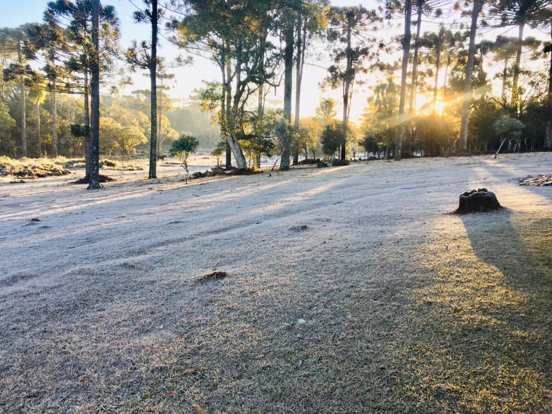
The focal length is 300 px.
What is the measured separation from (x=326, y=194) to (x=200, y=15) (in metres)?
11.8

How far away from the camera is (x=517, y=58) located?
21.2 m

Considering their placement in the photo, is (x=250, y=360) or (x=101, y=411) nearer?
(x=101, y=411)

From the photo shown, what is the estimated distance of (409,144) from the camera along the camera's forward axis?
901 inches

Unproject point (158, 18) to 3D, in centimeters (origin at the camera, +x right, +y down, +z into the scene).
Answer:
(-565, -904, 1427)

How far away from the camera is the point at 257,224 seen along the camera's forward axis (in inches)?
173

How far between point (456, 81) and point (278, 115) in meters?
19.6

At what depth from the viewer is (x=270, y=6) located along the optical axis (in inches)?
559

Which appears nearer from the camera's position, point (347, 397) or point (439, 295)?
point (347, 397)

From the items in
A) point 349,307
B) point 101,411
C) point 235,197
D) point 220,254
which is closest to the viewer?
point 101,411

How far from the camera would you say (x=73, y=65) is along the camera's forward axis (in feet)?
35.7

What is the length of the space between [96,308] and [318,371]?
5.41 feet

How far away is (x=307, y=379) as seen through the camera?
1.45 meters

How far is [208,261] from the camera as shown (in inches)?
119

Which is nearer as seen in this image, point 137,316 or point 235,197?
point 137,316

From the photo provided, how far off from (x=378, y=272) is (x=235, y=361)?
4.44ft

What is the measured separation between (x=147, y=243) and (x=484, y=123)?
24198 millimetres

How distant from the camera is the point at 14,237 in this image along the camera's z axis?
13.9 feet

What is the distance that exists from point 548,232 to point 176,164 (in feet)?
93.3

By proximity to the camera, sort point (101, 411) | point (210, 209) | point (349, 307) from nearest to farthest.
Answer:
point (101, 411) → point (349, 307) → point (210, 209)

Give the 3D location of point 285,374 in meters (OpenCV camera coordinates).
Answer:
(0.05, 0.84, 1.49)

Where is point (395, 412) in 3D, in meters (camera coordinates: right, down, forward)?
(0.51, 0.87, 1.27)

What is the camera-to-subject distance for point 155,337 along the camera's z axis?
71.0 inches
